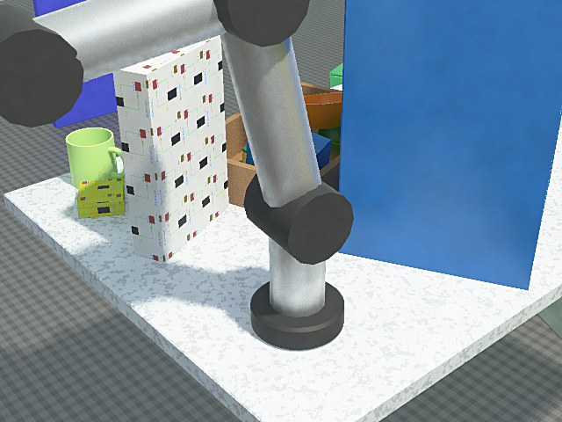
How far back from the lens is the box at (101, 198) in meters?

1.26 metres.

Any idea how far the box at (101, 198) is from the mug at (93, 156) in meters?

0.09 metres.

What distance separates the mug at (93, 156) from the camera in meters?

1.31 metres.

Say the depth of the spot at (435, 185). Measure in meters.

1.06 metres.

More than 0.5 metres between the camera and the spot at (272, 207)? Answer yes or no.

Yes.

distance from the spot at (90, 239) to the spot at (435, 185) in meters?

0.53 metres.

Give me the range from the camera to the spot at (90, 239). Measure in meters.

1.21 metres.

At what distance from the camera does the spot at (335, 271) appear in meters?

1.12 metres.

